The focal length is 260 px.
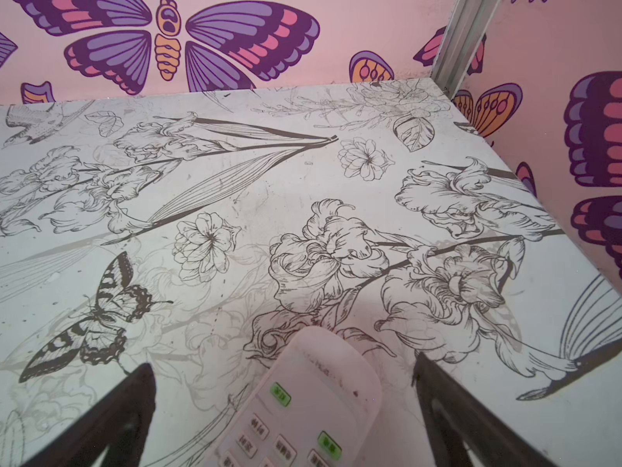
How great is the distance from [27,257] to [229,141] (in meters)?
0.204

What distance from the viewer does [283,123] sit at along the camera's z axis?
0.311 meters

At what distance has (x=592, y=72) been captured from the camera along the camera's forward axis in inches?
10.38

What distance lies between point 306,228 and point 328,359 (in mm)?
102

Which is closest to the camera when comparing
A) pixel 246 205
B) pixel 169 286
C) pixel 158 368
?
pixel 158 368

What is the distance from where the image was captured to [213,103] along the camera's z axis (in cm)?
33.1

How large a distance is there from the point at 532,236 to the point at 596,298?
0.172 ft

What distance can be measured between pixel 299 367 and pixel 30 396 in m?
0.159

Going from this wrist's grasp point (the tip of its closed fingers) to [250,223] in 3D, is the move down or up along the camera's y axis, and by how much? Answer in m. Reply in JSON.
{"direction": "up", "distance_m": 0.057}

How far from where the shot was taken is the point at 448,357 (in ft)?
0.573

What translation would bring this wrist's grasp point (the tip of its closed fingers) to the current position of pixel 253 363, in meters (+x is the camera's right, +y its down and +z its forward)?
(-0.026, 0.027, 0.068)

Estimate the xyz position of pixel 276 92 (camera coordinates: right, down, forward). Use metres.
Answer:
(-0.048, -0.181, 0.353)

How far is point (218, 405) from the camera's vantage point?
0.149 meters

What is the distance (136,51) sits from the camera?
32.8 cm

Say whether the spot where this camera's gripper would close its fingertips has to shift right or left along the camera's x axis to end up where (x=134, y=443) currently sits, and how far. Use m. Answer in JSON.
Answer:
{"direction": "left", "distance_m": 0.044}

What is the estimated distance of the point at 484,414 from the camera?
0.244 feet

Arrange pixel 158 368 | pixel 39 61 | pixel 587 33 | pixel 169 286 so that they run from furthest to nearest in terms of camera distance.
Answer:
1. pixel 39 61
2. pixel 587 33
3. pixel 169 286
4. pixel 158 368

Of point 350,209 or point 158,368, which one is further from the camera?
point 350,209

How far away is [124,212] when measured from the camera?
221 mm

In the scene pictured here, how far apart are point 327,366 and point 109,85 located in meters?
0.453

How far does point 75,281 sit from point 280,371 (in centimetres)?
16.7

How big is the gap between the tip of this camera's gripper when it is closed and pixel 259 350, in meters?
0.078

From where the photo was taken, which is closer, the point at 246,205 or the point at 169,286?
the point at 169,286

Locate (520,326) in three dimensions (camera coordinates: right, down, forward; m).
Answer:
(0.136, 0.057, 0.190)

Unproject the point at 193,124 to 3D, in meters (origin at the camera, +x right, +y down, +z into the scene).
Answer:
(-0.143, -0.124, 0.303)

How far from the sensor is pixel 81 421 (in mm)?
63
